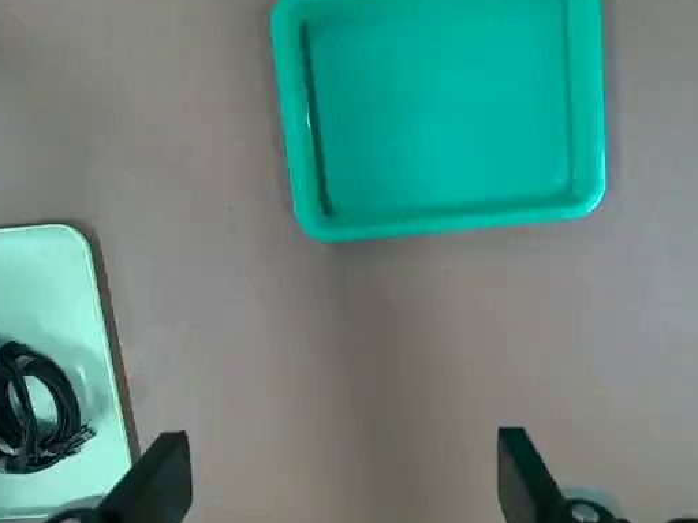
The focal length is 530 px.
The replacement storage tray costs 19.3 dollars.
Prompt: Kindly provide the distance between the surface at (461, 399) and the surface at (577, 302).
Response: 0.178m

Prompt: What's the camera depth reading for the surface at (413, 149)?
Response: 0.574m

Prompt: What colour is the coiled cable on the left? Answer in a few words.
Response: It is black.

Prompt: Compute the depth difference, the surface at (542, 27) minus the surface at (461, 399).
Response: -0.100m

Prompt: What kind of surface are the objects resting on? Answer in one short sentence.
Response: They are resting on a plain, smooth, greyish-brown surface.

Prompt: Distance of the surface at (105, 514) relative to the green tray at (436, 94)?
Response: 0.525m

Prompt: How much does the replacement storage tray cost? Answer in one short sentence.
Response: The replacement storage tray costs 19.3 dollars.

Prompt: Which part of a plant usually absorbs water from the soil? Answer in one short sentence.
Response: The roots usually absorb water from the soil.

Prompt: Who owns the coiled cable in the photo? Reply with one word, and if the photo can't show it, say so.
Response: Unknown

